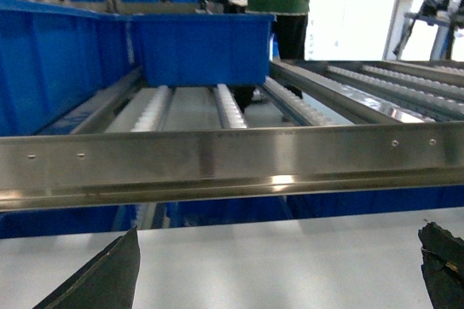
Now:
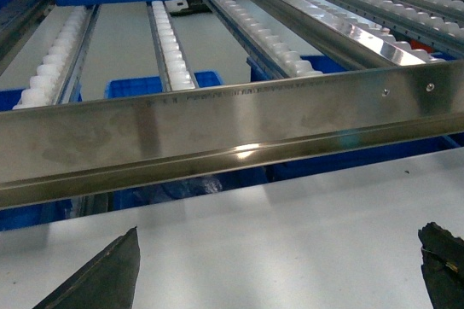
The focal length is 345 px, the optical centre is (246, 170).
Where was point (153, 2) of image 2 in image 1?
[219, 85]
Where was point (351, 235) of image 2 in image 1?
[372, 262]
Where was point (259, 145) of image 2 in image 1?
[295, 177]
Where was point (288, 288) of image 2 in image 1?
[314, 295]
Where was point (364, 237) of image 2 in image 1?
[383, 265]
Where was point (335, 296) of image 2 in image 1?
[354, 305]
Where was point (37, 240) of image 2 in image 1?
hidden
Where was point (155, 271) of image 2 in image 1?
[206, 271]
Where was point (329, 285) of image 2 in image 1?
[350, 297]
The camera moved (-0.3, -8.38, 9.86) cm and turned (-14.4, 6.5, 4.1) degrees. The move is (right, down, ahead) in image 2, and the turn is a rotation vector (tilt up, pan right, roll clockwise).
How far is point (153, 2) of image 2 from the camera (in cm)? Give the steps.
Match in image 1: (219, 85)
Lens distortion: small
With the camera's turn undone = (219, 85) rotated by (14.4, -6.5, -4.1) degrees = (164, -14)
Parallax in y = -14 - 2 = -16 px
Pixels from centre = -14 - 170 = -184 px
Depth = (focal length × move down - pixels from centre × move ahead) / parallax = (345 × (-8.38) - (-184) × 9.86) / (-16) = (-2891.1 - (-1814.24)) / (-16) = -1076.86 / (-16) = 67.3 cm
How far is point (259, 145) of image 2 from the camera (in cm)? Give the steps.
Match in image 1: (295, 177)
Lens distortion: small
With the camera's turn undone = (295, 177) rotated by (14.4, -6.5, -4.1) degrees = (253, 87)
Parallax in y = 87 - 145 = -58 px
Pixels from centre = 87 - 170 = -83 px
Depth = (focal length × move down - pixels from centre × move ahead) / parallax = (345 × (-8.38) - (-83) × 9.86) / (-58) = (-2891.1 - (-818.38)) / (-58) = -2072.72 / (-58) = 35.7 cm
